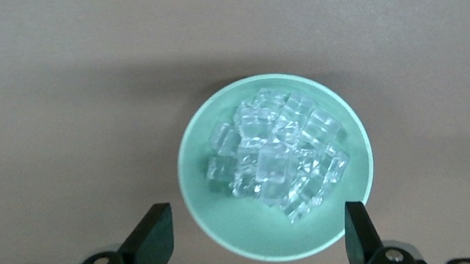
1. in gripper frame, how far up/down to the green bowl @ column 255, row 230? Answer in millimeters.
Shift 67 mm down.
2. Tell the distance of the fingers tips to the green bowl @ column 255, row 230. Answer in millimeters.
Estimated at 127 mm.
